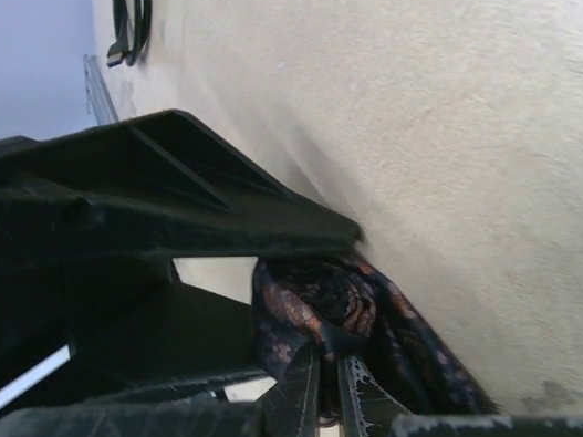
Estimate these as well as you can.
> i need the depth for the point at (x=356, y=283)
Answer in millimeters. Format: JSON
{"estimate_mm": 144}
> From where this photo was taken, how far away is the point at (x=445, y=170), in millimeters? Format: JSON
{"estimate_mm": 119}
> Has the point at (x=123, y=151) got more than 320 millimeters of space between it and the camera? Format: JSON
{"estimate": false}
> Estimate the distance from the camera to the point at (x=270, y=184). Answer in millimeters. Format: JSON
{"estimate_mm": 163}
> Looking at this photo, what's the depth of the point at (x=133, y=274), in millimeters? Format: JSON
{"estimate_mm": 189}
> In the actual world, the point at (x=445, y=170) is how far from the point at (x=331, y=181), in millimeters? Format: JSON
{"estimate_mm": 57}
> I want to know how far the point at (x=329, y=103) is from the camera. Answer in millimeters. Format: JSON
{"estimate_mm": 165}
